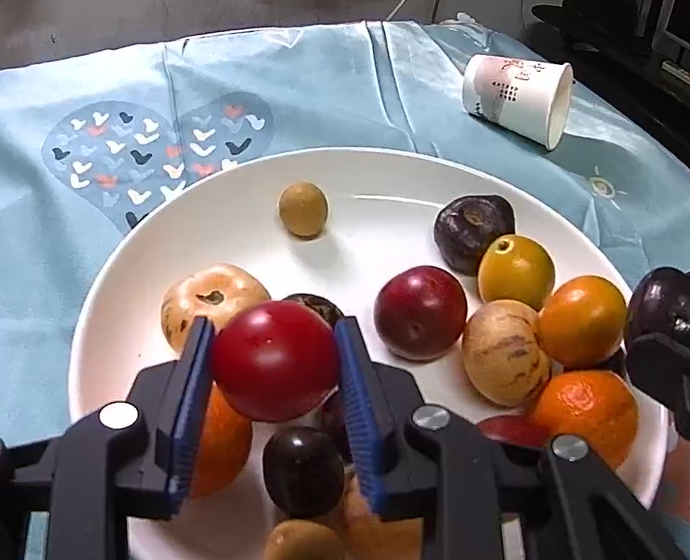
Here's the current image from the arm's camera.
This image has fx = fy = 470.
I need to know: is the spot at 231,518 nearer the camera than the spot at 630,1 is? yes
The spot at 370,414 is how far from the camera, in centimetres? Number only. 8.8
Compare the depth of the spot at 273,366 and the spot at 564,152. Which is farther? spot at 564,152
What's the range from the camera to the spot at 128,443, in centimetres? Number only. 7.3
